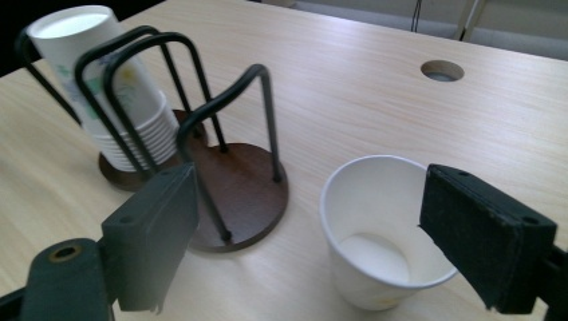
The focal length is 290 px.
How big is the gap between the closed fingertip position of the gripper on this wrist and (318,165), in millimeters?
158

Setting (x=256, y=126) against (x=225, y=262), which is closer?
(x=225, y=262)

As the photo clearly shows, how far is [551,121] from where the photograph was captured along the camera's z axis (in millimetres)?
280

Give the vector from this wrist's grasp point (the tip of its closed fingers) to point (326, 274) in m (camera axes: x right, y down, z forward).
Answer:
(0.021, 0.071, 0.090)

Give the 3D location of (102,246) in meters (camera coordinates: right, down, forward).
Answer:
(-0.040, 0.019, 0.064)

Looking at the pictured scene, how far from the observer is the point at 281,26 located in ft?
1.533

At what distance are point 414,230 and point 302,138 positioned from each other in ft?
0.463

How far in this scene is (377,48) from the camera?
39.7 centimetres

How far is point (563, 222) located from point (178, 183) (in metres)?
0.271

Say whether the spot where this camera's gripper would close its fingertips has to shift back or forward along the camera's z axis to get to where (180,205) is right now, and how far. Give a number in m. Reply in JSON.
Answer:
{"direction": "back", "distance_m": 0.029}

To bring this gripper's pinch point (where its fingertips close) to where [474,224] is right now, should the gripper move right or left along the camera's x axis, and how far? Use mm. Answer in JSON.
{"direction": "right", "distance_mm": 40}

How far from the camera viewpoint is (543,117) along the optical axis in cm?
28.5

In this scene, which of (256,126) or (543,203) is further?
(256,126)

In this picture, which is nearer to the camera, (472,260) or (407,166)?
(472,260)

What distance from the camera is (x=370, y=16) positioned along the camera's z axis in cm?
151.1

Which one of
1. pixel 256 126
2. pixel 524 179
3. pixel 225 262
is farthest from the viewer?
pixel 256 126

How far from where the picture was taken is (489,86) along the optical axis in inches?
12.77

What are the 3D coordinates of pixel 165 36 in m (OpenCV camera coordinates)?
(-0.076, -0.081, 0.188)

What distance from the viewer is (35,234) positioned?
0.244 metres

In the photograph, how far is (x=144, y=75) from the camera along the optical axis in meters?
0.231

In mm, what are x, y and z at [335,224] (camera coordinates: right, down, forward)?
(35, 41, 191)

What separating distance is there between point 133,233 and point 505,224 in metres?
0.081

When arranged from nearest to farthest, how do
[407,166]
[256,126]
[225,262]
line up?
[407,166], [225,262], [256,126]

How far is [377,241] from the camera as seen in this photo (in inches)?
8.45

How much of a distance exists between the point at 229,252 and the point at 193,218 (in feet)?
0.439

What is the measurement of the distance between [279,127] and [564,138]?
0.871ft
